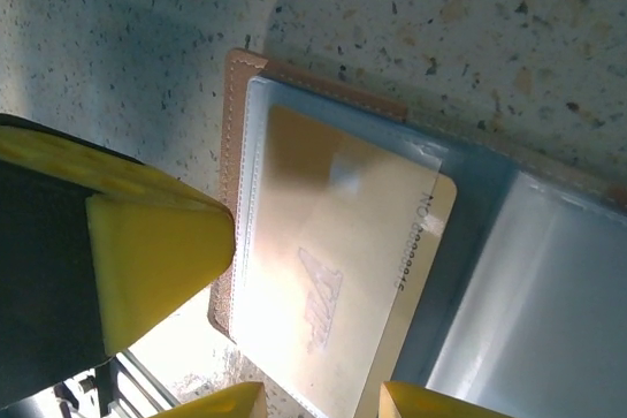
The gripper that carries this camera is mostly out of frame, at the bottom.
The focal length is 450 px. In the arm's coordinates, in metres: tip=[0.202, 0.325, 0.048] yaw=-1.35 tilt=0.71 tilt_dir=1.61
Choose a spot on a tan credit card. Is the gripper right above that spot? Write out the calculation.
Tan credit card: at (351, 218)
Spot straight below the gripper: (394, 345)
Gap right in the image ≈ -0.013 m
Gap up in the image ≈ 0.032 m
Image right, in the arm's axes = (cos(yaw), sin(yaw)) = (cos(-1.35), sin(-1.35)) = (0.219, -0.976)
Image up, in the arm's axes = (-sin(yaw), cos(yaw)) = (0.976, 0.219)
Move = gap right · image right + gap up · image up = -0.013 · (0.219, -0.976) + 0.032 · (0.976, 0.219) = (0.028, 0.020) m
Target = tip + move = (0.202, 0.325) + (0.028, 0.020) = (0.230, 0.345) m
Distance to move = √(0.028² + 0.020²) = 0.034 m
Lined up (within 0.02 m)? 0.034 ≥ 0.02, so no
